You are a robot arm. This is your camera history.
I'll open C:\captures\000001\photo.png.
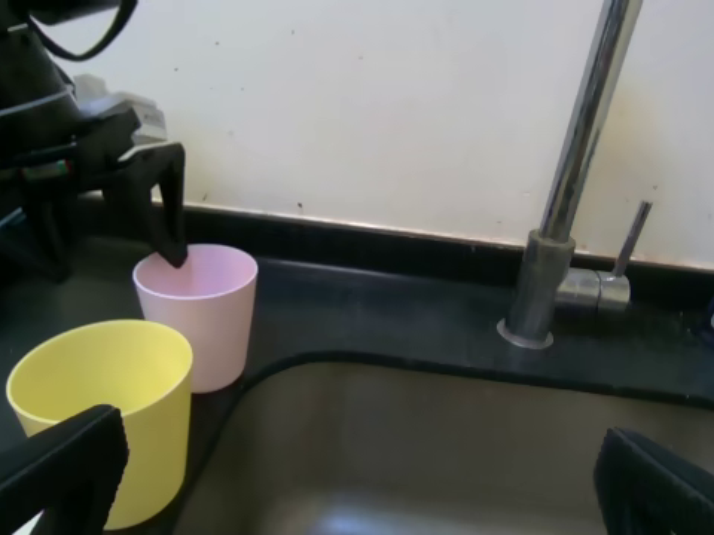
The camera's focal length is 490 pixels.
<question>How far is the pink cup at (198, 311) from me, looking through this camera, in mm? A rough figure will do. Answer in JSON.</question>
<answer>{"estimate_mm": 307}</answer>
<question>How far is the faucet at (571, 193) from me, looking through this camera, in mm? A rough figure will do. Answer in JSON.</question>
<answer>{"estimate_mm": 391}</answer>
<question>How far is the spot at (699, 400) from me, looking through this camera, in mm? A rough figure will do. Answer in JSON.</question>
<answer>{"estimate_mm": 394}</answer>
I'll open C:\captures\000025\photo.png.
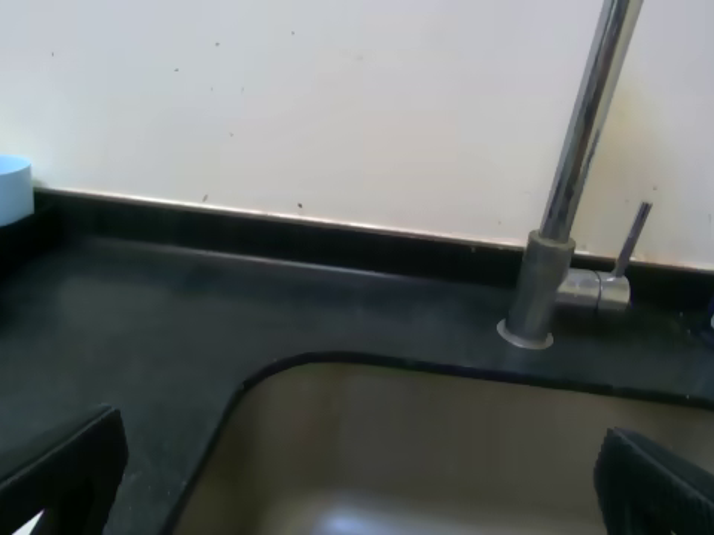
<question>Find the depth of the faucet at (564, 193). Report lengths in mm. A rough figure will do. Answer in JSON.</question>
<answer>{"estimate_mm": 393}</answer>
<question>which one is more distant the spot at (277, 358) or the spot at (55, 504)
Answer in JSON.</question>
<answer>{"estimate": "spot at (277, 358)"}</answer>
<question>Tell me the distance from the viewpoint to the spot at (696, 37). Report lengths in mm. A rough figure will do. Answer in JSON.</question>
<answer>{"estimate_mm": 452}</answer>
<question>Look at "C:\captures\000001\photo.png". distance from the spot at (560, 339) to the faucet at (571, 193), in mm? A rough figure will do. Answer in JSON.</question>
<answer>{"estimate_mm": 142}</answer>
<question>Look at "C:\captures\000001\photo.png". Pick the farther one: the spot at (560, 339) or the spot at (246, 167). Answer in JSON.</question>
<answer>{"estimate": "spot at (246, 167)"}</answer>
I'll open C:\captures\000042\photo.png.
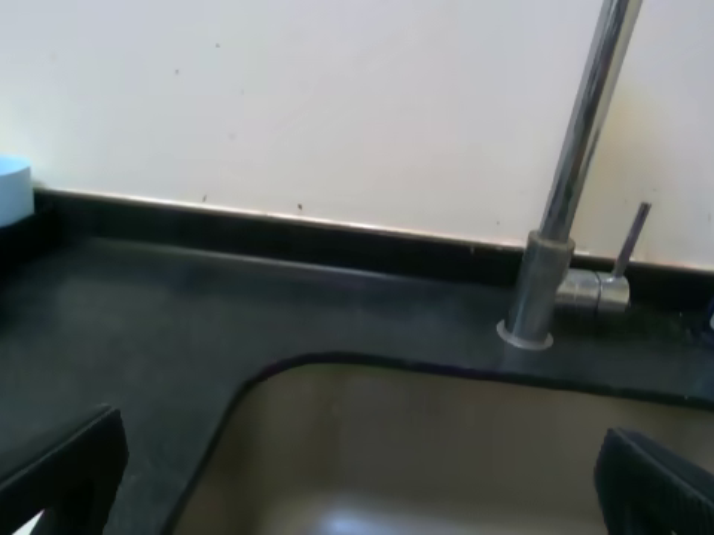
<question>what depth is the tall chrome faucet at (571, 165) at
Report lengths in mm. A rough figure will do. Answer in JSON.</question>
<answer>{"estimate_mm": 384}</answer>
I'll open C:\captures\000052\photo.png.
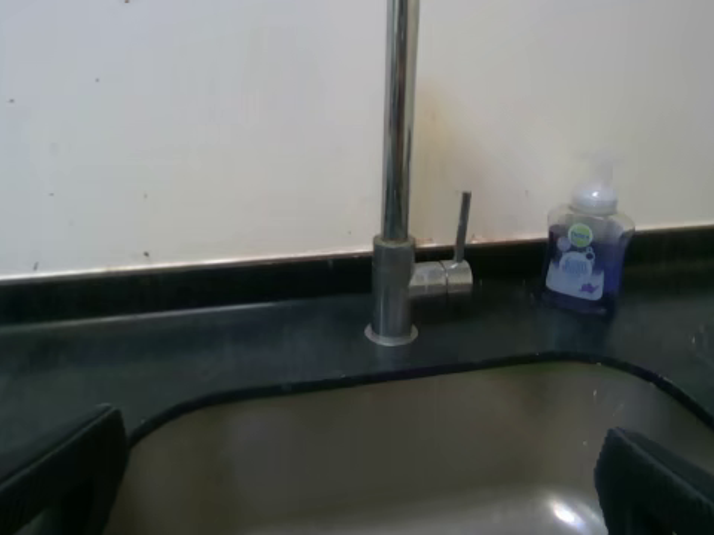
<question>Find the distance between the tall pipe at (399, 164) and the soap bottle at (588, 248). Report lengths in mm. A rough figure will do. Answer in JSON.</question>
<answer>{"estimate_mm": 250}</answer>
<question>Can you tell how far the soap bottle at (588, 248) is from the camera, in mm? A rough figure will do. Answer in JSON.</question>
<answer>{"estimate_mm": 523}</answer>
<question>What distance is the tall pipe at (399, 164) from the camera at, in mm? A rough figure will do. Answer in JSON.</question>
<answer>{"estimate_mm": 414}</answer>
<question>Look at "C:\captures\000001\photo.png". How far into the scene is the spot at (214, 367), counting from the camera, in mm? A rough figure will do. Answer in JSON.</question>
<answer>{"estimate_mm": 336}</answer>
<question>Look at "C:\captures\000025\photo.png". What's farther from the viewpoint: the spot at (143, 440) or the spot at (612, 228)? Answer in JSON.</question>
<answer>{"estimate": "spot at (612, 228)"}</answer>
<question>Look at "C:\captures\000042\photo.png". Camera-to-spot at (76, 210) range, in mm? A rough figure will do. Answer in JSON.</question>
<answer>{"estimate_mm": 546}</answer>
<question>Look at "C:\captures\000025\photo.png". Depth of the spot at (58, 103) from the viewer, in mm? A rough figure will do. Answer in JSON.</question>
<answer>{"estimate_mm": 514}</answer>
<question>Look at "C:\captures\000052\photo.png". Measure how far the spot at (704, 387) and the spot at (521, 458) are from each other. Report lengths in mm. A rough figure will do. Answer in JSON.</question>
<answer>{"estimate_mm": 169}</answer>
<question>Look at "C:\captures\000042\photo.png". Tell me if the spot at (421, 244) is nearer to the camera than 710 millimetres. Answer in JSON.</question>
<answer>{"estimate": true}</answer>
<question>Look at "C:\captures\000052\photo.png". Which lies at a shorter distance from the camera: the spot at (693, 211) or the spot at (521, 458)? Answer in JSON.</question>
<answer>{"estimate": "spot at (521, 458)"}</answer>
